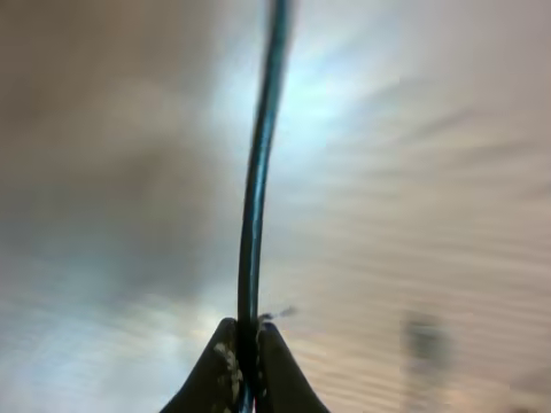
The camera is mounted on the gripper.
Q: Assess if the point at (502, 21) is at a larger distance from the camera than the point at (463, 199).
A: No.
Q: What is the distance between the camera and the point at (75, 270) in millimetres?
A: 140 mm.
Q: How far away from the viewer does the point at (240, 83) sit in millimetres?
A: 131 mm.
Q: what's the real distance the point at (502, 21) to the point at (240, 83)
In millimetres, please.
A: 102 mm.
